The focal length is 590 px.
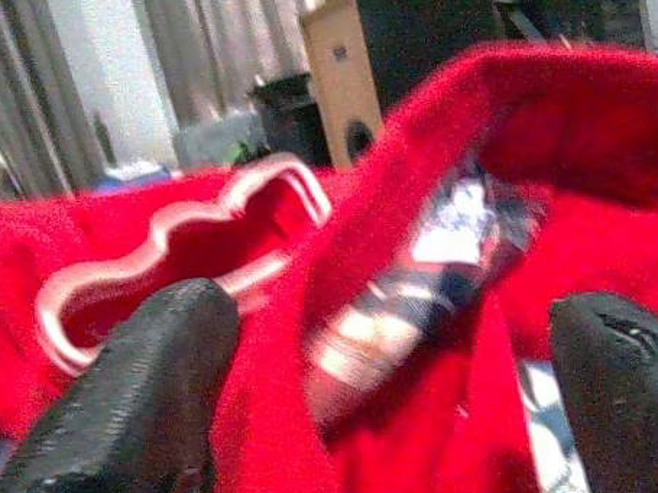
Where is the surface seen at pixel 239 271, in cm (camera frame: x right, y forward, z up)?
(-2.7, 17.9, -0.8)

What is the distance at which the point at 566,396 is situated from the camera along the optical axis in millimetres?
95

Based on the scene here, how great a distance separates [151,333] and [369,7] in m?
0.85

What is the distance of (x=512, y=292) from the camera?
0.567ft

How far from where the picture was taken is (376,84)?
878 mm

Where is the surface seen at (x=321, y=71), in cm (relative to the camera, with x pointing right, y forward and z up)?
(-1.2, 98.7, 29.1)

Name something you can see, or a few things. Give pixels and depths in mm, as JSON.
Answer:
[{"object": "red shirt", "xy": [570, 149], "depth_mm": 197}]

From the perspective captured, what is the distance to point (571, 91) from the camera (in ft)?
0.61

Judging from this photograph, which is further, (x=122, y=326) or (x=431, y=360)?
(x=431, y=360)

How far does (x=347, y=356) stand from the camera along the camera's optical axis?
154 mm

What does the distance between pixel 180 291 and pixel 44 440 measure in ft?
0.11

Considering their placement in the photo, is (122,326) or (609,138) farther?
(609,138)

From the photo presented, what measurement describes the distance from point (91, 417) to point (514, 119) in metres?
0.17

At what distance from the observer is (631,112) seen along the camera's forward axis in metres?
0.18

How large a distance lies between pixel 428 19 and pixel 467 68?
762 mm

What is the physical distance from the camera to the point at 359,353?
154 millimetres

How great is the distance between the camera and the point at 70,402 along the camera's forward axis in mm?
67

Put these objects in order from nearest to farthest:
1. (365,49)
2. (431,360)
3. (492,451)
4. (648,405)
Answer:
(648,405) < (492,451) < (431,360) < (365,49)
